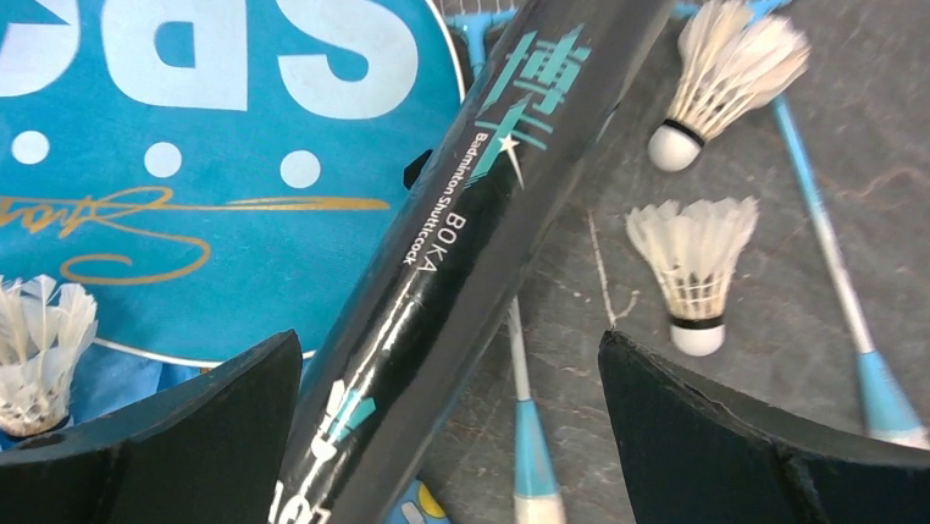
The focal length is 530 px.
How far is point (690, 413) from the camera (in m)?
0.092
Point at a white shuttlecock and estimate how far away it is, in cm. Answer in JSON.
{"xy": [688, 241], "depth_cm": 25.6}
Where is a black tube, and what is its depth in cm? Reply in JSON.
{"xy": [416, 326], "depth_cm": 21.2}
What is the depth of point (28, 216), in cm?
26.3
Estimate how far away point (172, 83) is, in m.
0.274
